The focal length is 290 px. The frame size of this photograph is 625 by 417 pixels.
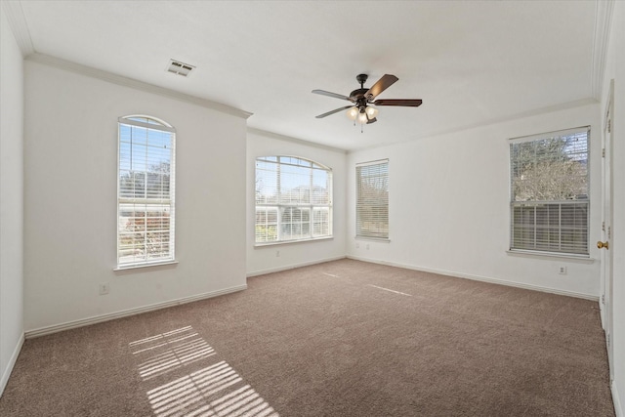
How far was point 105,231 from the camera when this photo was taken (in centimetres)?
322

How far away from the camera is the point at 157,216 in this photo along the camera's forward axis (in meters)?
3.65

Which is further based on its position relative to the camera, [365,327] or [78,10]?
[365,327]

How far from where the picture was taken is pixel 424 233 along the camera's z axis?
576 cm

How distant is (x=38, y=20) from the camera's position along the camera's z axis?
7.64 feet

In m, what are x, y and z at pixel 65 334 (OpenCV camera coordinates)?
(-2.43, 1.24, 2.86)

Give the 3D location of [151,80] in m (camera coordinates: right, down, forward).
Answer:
(-1.88, -1.50, 3.40)

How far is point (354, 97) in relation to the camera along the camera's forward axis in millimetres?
3158

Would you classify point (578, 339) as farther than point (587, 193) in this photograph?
No

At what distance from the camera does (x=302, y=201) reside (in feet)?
20.6

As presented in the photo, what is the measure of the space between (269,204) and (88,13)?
380cm

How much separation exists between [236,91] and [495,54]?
286 centimetres

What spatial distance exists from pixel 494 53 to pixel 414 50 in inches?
30.5

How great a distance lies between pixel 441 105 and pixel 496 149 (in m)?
1.46

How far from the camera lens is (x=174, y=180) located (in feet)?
12.4

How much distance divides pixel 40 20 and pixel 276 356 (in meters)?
3.35

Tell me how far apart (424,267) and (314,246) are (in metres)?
2.30

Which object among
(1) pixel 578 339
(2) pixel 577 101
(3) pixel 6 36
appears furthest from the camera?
(2) pixel 577 101

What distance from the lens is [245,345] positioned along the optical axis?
2680 millimetres

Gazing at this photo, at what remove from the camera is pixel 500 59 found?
2.86 m

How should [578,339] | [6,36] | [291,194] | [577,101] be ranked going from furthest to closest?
[291,194] → [577,101] → [578,339] → [6,36]

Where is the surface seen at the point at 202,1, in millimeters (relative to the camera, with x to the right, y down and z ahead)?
(-803, -1513, 2123)
